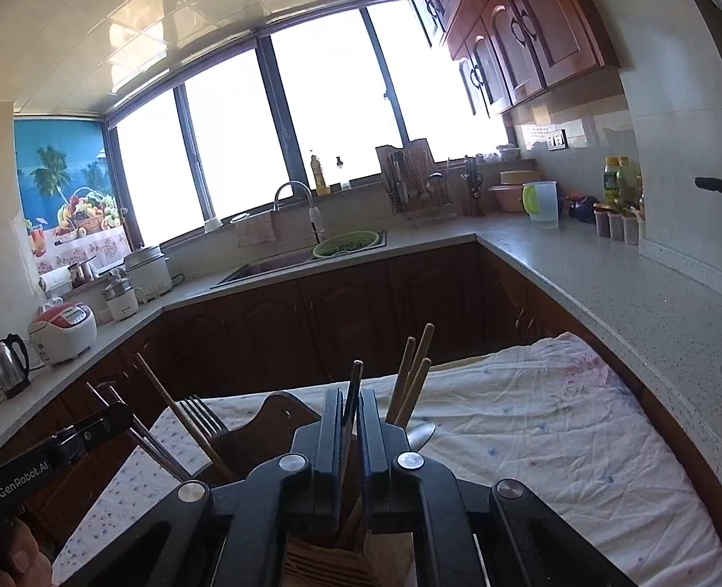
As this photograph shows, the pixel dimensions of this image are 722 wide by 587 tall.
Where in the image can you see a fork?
(206, 416)

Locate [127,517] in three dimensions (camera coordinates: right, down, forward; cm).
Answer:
(-31.8, 30.2, 28.2)

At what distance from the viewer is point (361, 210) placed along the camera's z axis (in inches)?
66.32

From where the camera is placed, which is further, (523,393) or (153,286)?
(153,286)

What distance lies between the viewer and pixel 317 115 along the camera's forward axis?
5.666 feet

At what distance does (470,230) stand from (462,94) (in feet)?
2.865

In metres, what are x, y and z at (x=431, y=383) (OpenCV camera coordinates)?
(0.103, 0.129, 0.458)

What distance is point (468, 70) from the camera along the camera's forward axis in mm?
1287

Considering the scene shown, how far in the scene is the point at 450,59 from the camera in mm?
1426

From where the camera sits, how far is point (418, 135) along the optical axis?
1724 millimetres

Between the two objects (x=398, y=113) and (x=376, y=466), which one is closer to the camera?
(x=376, y=466)

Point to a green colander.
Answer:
(346, 246)

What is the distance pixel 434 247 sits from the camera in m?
1.185

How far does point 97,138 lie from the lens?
5.286 ft

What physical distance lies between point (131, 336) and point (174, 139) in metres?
1.438

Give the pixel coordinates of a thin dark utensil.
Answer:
(354, 385)

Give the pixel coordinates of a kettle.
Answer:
(11,363)

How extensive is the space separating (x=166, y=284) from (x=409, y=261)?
4.582 ft

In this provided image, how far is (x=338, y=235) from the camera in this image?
5.243ft

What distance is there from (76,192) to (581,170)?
9.057 feet

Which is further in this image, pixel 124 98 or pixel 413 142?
pixel 124 98
